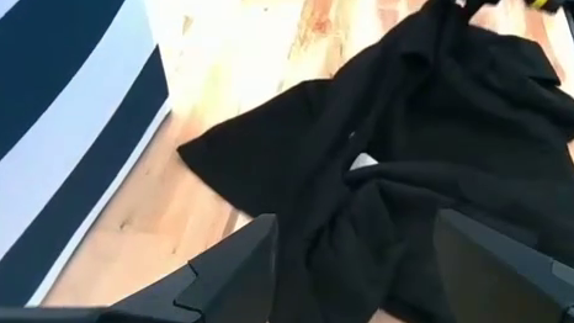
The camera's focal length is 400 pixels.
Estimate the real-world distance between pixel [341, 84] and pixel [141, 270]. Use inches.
Pixel [341, 84] and pixel [141, 270] are 10.1 in apart.
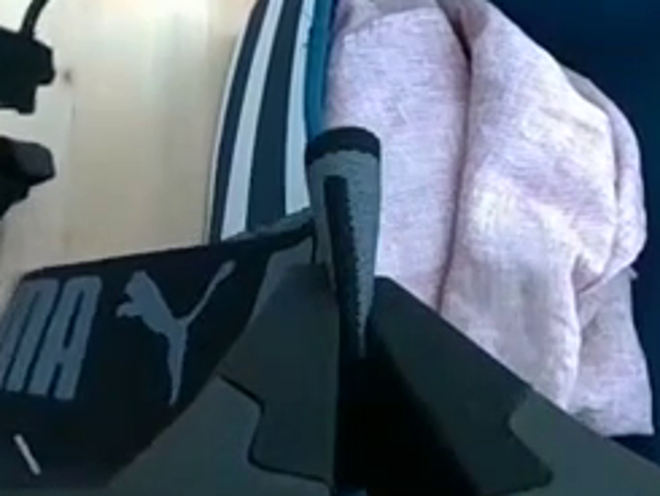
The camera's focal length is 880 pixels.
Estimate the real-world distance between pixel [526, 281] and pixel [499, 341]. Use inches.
Pixel [526, 281] and pixel [499, 341] are 1.2 in apart.
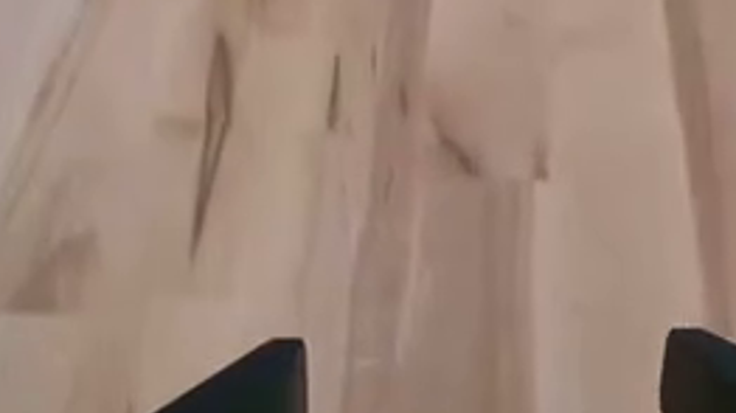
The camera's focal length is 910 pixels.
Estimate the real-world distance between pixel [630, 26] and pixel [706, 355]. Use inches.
Pixel [630, 26] and pixel [706, 355] are 10.2 in apart.
